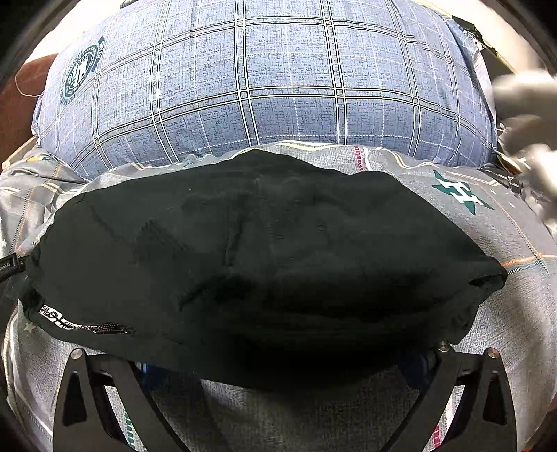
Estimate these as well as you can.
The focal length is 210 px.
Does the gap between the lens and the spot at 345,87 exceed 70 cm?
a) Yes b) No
b
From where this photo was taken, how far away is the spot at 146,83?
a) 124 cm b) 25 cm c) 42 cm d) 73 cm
b
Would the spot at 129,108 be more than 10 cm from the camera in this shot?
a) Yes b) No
a
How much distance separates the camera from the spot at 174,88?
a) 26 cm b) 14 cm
a
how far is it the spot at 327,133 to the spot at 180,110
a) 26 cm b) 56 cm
a
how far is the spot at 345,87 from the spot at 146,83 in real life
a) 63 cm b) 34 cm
b
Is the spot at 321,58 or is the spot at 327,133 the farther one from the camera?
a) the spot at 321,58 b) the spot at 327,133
b
